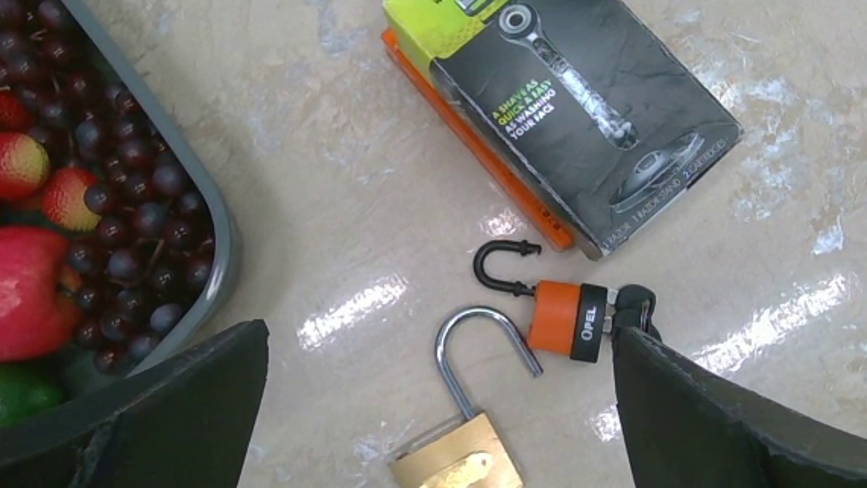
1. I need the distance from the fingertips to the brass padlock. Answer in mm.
230 mm
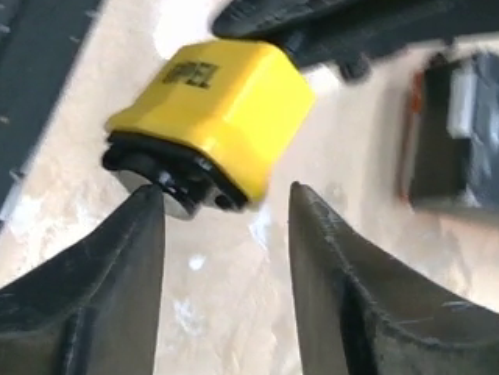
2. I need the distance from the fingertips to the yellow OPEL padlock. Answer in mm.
23 mm
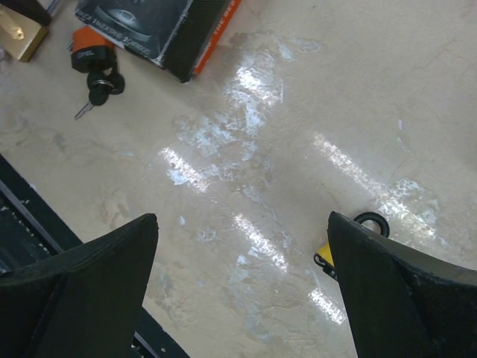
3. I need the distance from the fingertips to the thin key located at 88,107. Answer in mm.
283 mm
